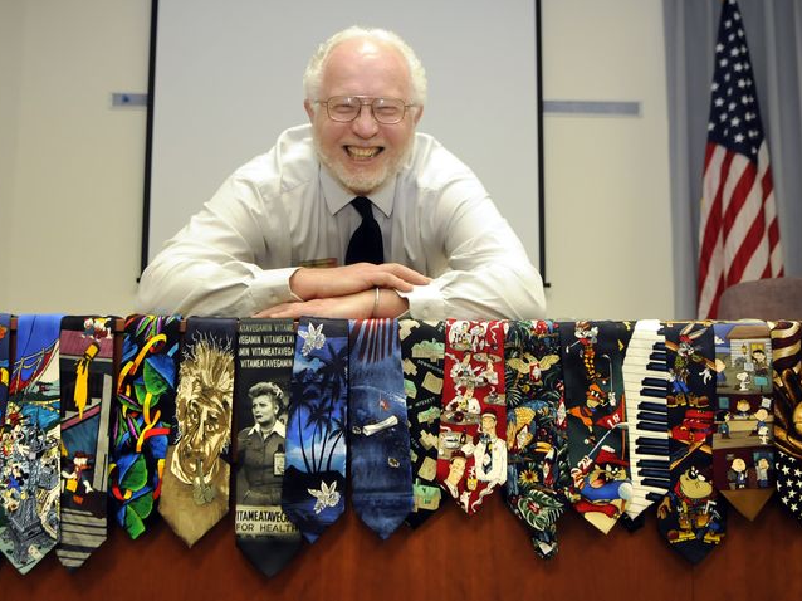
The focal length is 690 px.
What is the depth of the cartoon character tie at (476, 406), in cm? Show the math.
Opposite edges: (473, 321), (471, 512)
Real span ≈ 23.6 cm
Apparent span = √((473 − 471)² + (512 − 321)²) = 191 px
Distance from the camera = focal length × real span / apparent span = 690 × 23.6 / 191 = 85.3 cm
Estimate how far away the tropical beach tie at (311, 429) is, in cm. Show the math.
Opposite edges: (324, 319), (311, 543)
Real span ≈ 27.2 cm
Apparent span = √((324 − 311)² + (543 − 319)²) = 224 px
Distance from the camera = focal length × real span / apparent span = 690 × 27.2 / 224 = 83.8 cm
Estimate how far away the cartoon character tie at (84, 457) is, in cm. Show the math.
Opposite edges: (87, 316), (83, 564)
Real span ≈ 30.2 cm
Apparent span = √((87 − 83)² + (564 − 316)²) = 248 px
Distance from the camera = focal length × real span / apparent span = 690 × 30.2 / 248 = 84.0 cm
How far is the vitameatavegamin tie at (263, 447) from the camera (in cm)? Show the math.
Opposite edges: (261, 318), (269, 576)
Real span ≈ 31.4 cm
Apparent span = √((269 − 261)² + (576 − 318)²) = 258 px
Distance from the camera = focal length × real span / apparent span = 690 × 31.4 / 258 = 84.0 cm
